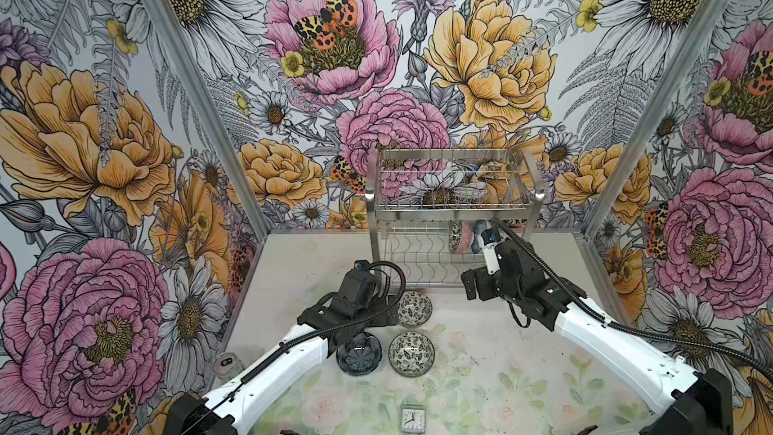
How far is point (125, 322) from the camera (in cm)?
66.3
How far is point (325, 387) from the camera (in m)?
0.87
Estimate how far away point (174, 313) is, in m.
0.80
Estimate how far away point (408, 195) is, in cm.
115.0
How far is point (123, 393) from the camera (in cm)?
65.9
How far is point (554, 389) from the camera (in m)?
0.87
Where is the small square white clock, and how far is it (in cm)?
(413, 415), 81.4 cm
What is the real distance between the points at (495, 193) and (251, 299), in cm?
85.2
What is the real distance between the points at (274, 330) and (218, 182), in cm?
45.4
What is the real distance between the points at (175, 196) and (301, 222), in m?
0.46
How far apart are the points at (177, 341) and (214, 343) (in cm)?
15.7
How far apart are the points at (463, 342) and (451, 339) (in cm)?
3.6
